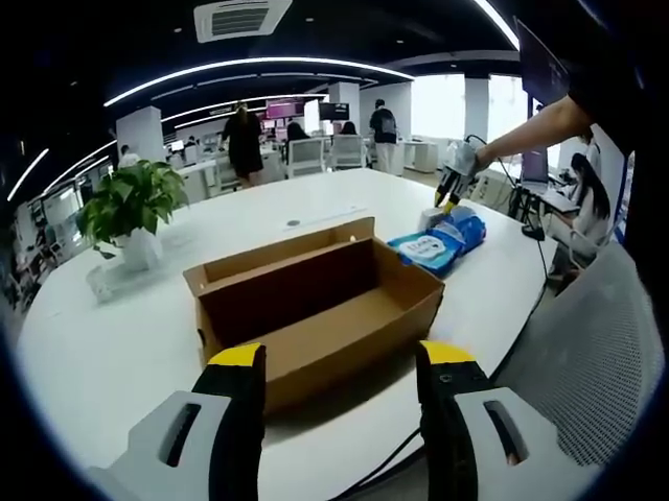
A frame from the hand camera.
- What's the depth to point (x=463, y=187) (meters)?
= 0.475
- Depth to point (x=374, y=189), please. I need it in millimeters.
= 914
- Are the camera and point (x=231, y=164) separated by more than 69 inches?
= Yes.
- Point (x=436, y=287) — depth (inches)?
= 10.5
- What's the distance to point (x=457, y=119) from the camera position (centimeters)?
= 401.6
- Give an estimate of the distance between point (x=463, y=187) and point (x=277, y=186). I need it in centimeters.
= 85.8
